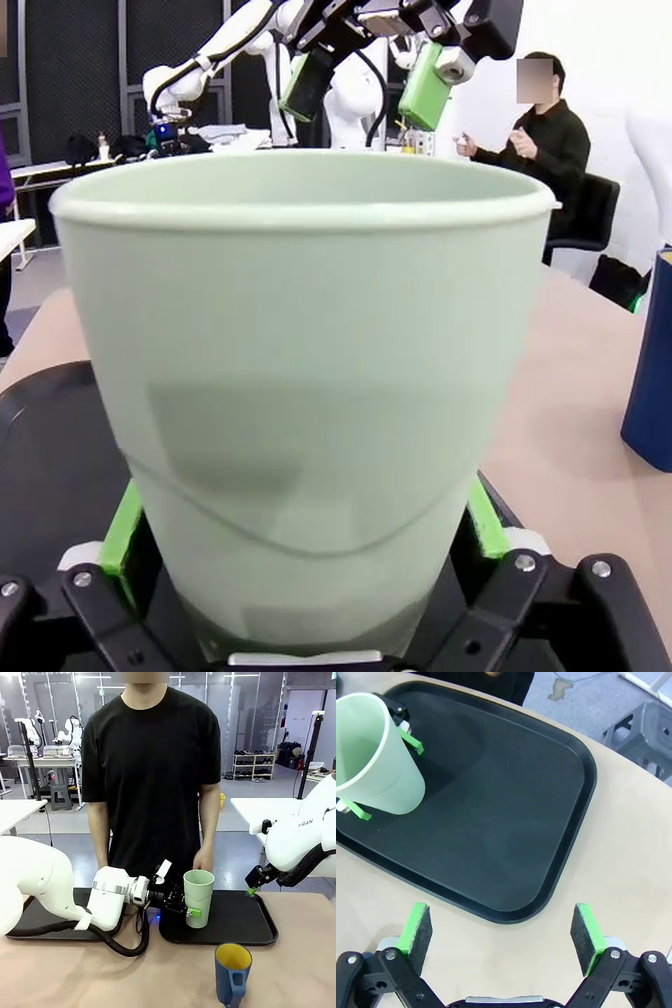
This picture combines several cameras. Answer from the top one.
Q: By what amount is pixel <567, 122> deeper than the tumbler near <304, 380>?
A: About 1925 mm
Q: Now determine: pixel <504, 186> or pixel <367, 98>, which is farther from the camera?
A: Pixel <367, 98>
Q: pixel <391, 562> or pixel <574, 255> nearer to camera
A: Pixel <391, 562>
